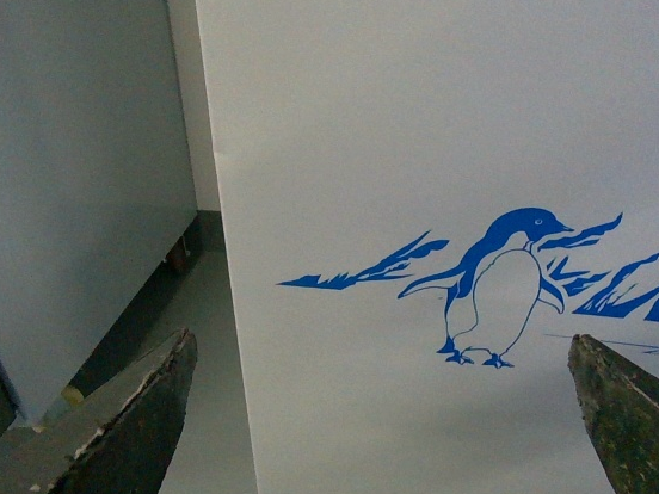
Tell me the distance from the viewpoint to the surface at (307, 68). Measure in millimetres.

Around 253mm.

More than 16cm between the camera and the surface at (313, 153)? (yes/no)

Yes.

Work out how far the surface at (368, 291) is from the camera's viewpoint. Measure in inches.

It's about 12.9in away.

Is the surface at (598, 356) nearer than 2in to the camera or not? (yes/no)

No.

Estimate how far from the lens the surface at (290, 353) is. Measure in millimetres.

Maybe 366mm.

